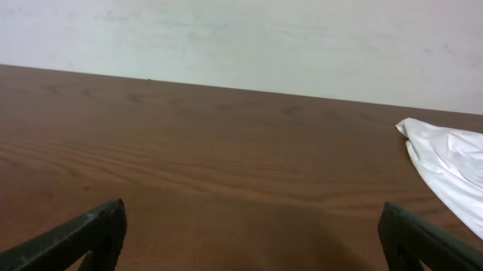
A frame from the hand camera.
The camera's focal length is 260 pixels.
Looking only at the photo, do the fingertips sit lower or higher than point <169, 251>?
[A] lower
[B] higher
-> [B] higher
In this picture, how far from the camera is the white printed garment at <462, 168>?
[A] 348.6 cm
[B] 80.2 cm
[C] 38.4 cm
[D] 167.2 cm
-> [C] 38.4 cm
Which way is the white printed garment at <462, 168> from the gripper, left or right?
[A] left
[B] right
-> [B] right
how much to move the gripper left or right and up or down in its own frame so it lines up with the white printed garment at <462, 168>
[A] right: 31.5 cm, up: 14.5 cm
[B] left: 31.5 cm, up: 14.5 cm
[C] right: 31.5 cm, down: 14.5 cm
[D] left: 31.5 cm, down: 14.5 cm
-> [C] right: 31.5 cm, down: 14.5 cm
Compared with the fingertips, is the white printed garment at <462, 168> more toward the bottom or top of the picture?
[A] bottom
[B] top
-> [B] top
